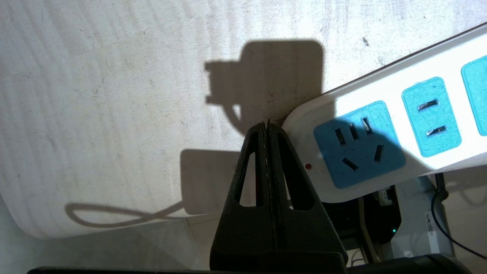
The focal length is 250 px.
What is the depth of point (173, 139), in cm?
15.0
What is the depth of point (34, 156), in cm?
15.6
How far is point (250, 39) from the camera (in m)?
0.14
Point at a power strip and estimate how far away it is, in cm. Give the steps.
Location: (400, 129)
Opposite edges: (381, 68), (427, 174)
Span in the image = sqrt((427 - 381)^2 + (174 - 68)^2) = 116 px
Real span ≈ 6.4 cm
Depth = focal length * real span / span in the image = 250 * 6.4 / 116 = 13.8 cm
